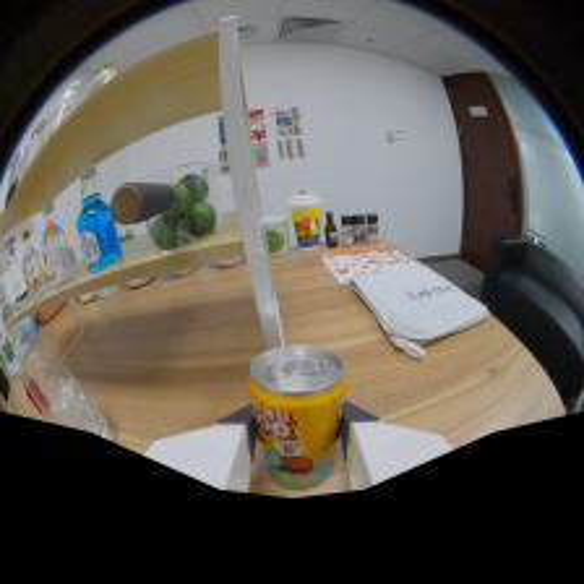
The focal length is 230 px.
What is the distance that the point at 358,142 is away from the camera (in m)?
1.639

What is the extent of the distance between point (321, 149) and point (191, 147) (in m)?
1.113

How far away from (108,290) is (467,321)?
0.849 meters

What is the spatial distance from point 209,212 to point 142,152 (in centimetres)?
216.5

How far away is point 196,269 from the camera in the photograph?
592mm

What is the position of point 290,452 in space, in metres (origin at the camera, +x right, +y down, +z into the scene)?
(-0.001, 0.082, 0.097)

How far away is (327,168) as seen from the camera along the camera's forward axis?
1730 millimetres

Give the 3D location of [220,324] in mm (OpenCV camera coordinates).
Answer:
(-112, 48, 341)

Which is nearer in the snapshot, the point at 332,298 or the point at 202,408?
the point at 202,408

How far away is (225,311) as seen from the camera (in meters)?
0.373

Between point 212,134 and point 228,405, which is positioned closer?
point 228,405

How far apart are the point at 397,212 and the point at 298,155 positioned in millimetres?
1100

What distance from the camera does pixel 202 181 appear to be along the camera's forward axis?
13.2cm

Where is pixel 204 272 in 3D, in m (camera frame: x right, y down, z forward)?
(-0.230, -0.056, 0.567)

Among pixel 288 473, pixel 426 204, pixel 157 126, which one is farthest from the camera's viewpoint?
pixel 426 204

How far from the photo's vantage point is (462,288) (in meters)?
1.714

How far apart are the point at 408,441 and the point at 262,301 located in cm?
11.8

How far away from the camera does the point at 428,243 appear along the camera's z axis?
218.0cm

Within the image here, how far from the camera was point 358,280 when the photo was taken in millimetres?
370

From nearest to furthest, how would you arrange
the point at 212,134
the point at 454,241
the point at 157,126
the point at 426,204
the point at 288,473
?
the point at 288,473, the point at 157,126, the point at 212,134, the point at 426,204, the point at 454,241

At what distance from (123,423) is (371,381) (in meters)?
0.285

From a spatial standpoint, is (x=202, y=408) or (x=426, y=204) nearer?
(x=202, y=408)

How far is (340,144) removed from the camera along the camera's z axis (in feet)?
5.386
